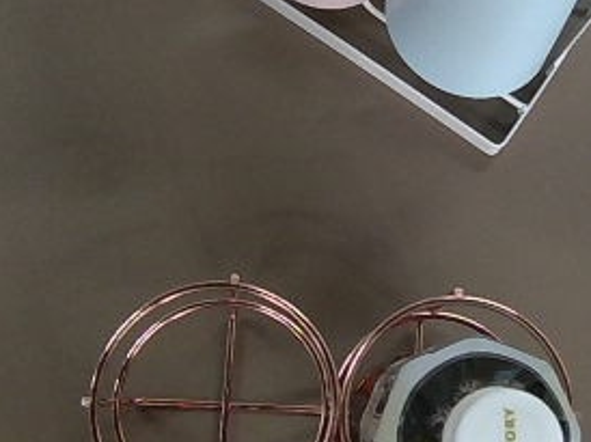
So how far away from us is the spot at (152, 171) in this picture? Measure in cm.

49.3

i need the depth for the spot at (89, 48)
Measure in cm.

50.4

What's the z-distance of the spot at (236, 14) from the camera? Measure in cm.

51.1

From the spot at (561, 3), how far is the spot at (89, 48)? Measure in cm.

24.2

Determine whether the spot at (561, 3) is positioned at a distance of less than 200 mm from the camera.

no

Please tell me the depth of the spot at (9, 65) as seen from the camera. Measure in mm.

500

